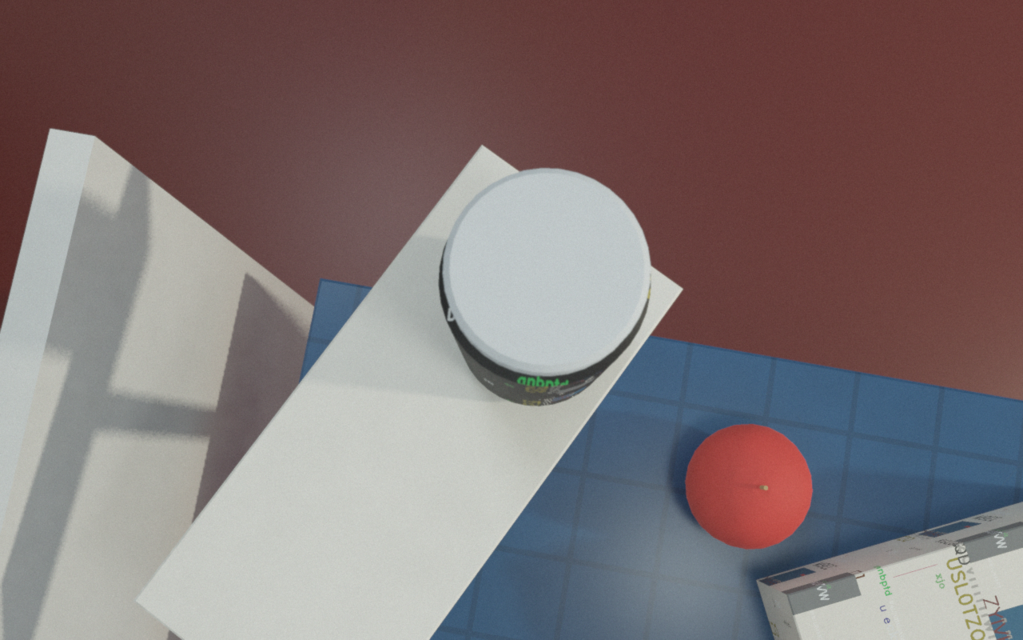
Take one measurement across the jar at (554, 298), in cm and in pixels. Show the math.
Physical size ≈ 6.6 cm
Opposite edges: (496, 181), (595, 379)
Size in pixels = √((595 - 496)² + (379 - 181)²) = 221 px
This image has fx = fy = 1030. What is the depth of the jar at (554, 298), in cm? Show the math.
Depth = focal length × physical size / size in pixels = 1030 × 6.6 / 221 = 30.8 cm
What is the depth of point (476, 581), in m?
0.66
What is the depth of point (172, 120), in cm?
138.9
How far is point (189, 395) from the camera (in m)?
0.64
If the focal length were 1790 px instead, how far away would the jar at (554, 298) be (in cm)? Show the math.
Depth = focal length × physical size / size in pixels = 1790 × 6.6 / 221 = 53.5 cm
